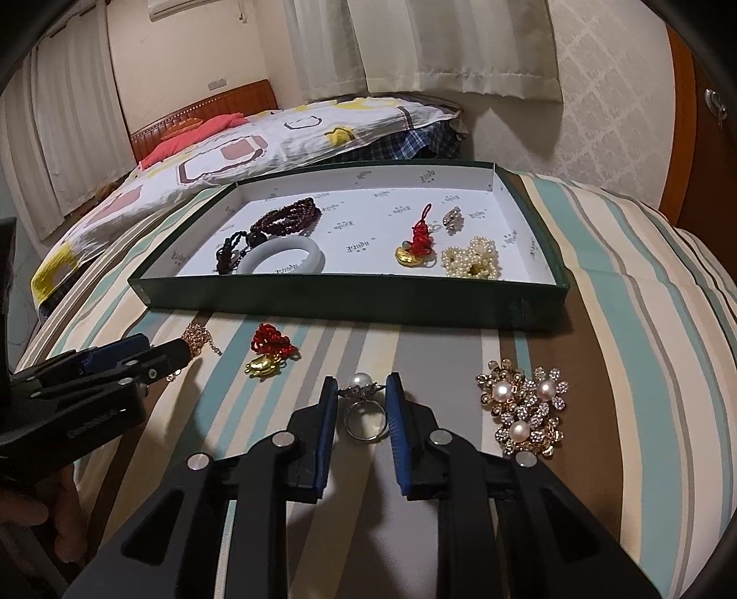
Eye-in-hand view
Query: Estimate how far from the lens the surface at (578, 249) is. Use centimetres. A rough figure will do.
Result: Roughly 19 cm.
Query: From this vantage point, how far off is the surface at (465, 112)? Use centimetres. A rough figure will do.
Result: Somewhere near 74 cm.
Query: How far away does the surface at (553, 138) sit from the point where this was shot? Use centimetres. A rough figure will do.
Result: Around 54 cm.
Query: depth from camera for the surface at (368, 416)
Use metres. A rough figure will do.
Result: Depth: 0.12 m.
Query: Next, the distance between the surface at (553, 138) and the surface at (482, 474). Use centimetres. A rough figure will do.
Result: Looks like 90 cm.
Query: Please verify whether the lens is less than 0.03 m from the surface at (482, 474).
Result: No.
